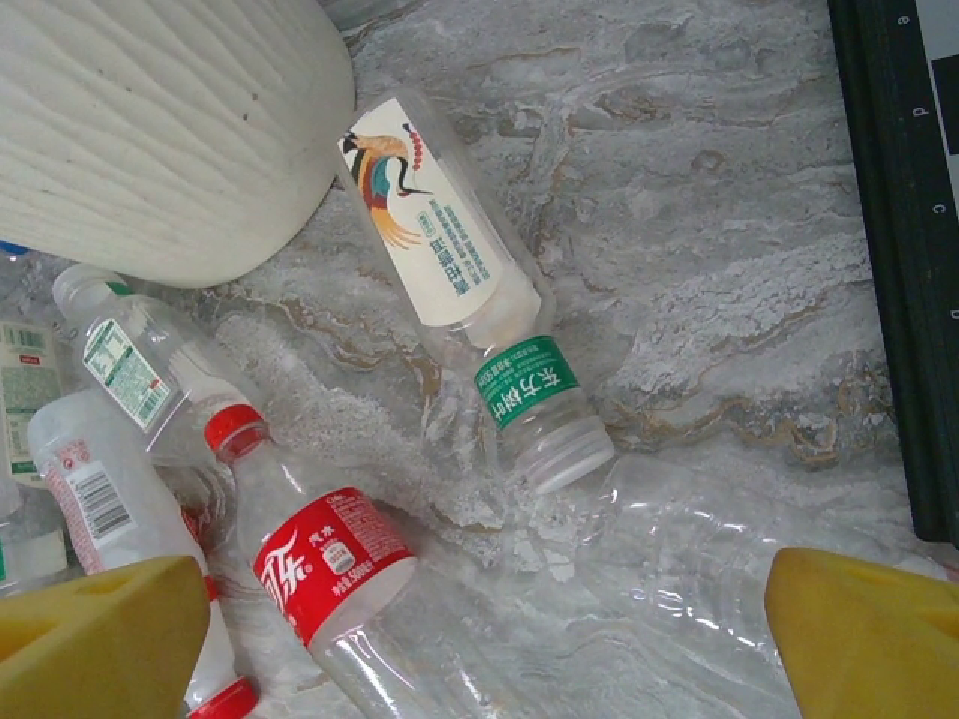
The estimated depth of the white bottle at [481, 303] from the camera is 10 in.
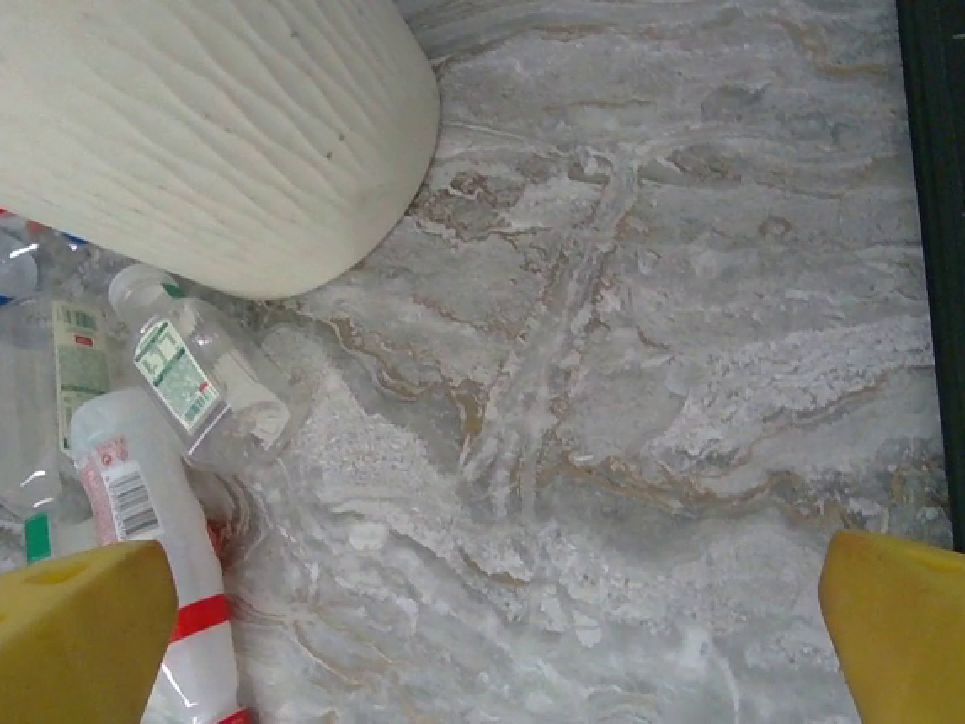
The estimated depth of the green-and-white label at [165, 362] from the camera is 14 in.
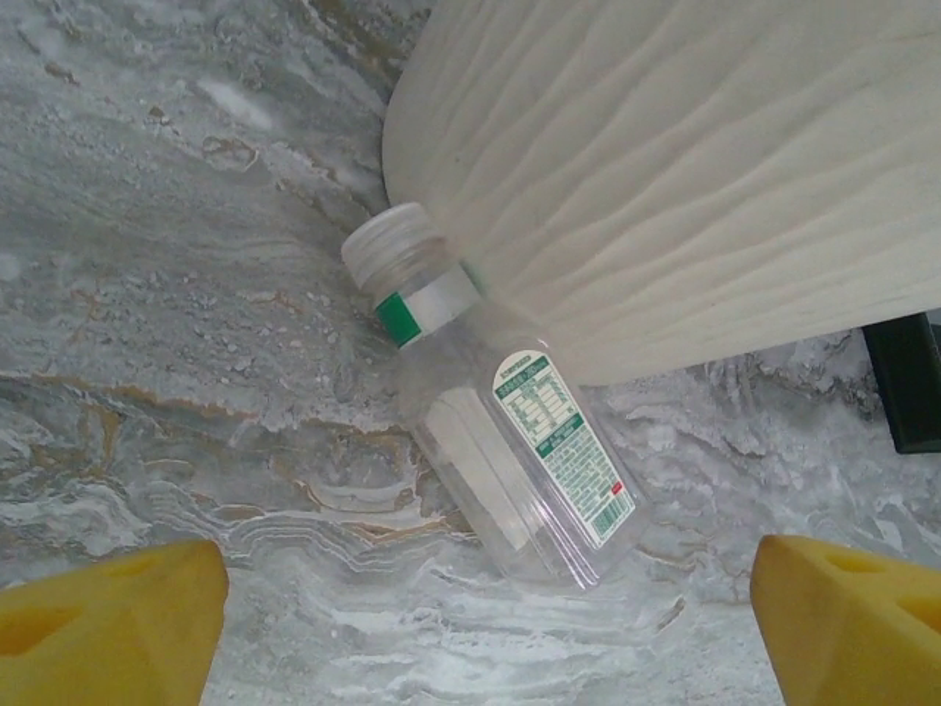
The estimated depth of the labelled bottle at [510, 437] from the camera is 8 in.
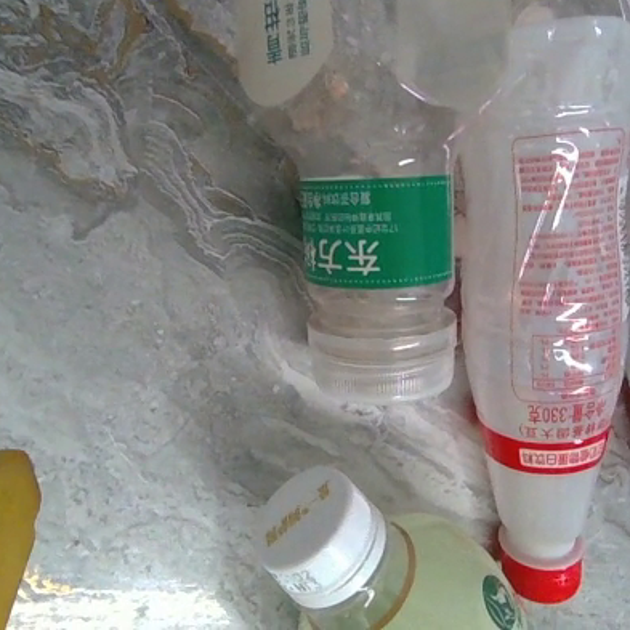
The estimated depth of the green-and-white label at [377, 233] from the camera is 6 in.
